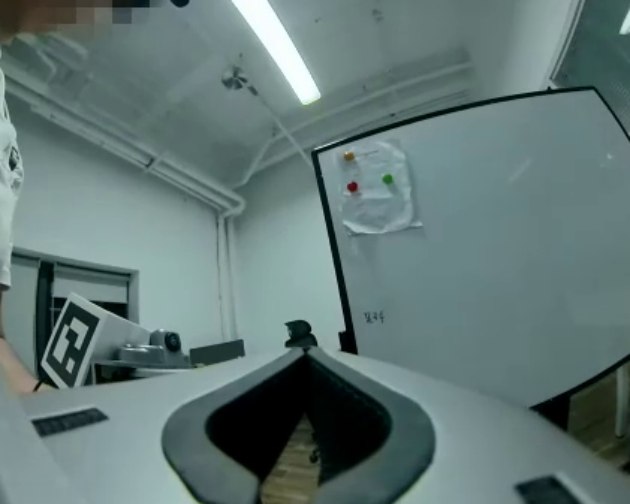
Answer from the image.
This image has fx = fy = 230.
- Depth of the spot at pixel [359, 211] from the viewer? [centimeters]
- About 62.5 centimeters.
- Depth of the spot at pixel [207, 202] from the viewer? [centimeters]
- About 283.6 centimeters.
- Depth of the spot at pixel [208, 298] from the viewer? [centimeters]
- About 257.8 centimeters.
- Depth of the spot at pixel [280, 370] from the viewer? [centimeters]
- About 9.1 centimeters.
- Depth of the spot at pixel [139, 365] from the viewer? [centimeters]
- About 13.8 centimeters.
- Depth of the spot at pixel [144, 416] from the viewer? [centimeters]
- About 4.3 centimeters.
